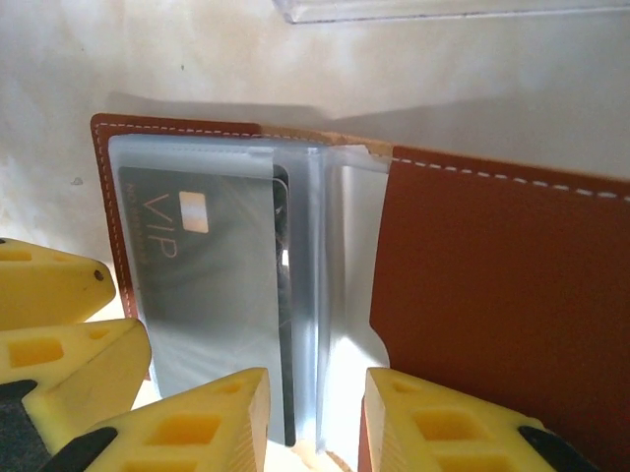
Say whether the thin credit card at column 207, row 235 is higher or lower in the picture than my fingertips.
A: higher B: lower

A

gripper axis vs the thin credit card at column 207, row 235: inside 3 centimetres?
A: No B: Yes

A

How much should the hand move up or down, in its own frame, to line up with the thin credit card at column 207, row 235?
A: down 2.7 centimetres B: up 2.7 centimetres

B

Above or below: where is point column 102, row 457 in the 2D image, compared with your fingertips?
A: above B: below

B

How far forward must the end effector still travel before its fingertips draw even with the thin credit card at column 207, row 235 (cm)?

2.8 centimetres

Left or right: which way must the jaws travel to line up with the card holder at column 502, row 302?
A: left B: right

B

